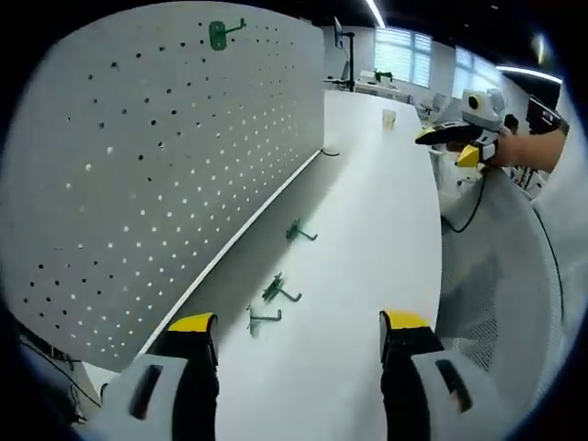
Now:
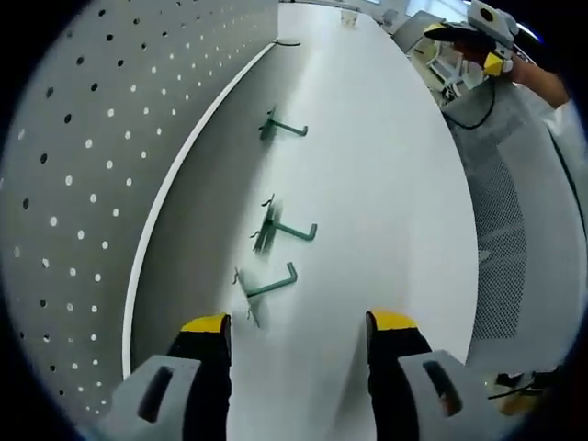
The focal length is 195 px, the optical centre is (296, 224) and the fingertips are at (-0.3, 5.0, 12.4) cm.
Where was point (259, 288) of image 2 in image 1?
[258, 316]
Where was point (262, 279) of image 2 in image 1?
[261, 313]
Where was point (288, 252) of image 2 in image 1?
[281, 305]
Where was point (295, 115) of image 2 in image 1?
[313, 223]
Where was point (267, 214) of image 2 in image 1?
[275, 281]
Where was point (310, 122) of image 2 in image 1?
[325, 229]
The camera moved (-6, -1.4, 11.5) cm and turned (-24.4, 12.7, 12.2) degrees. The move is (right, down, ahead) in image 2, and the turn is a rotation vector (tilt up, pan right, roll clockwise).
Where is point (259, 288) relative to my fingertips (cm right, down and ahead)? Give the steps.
Same point in image 1: (258, 316)
Lens distortion: too large to triangulate
Estimated depth ≈ 13.4 cm
Right of the camera ≈ -2.7 cm
Down from the camera ≈ 4.7 cm
Offset = (right, down, depth) - fingertips = (-2.7, 4.7, 13.4) - (-0.3, 5.0, 12.4) = (-2.4, -0.3, 1.0) cm
Would the fingertips close on that exact spot? maybe
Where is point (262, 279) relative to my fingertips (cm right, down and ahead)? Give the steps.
Same point in image 1: (261, 313)
Lens distortion: too large to triangulate
Estimated depth ≈ 14.0 cm
Right of the camera ≈ -2.6 cm
Down from the camera ≈ 4.2 cm
Offset = (right, down, depth) - fingertips = (-2.6, 4.2, 14.0) - (-0.3, 5.0, 12.4) = (-2.3, -0.8, 1.6) cm
Would the fingertips close on that exact spot? no
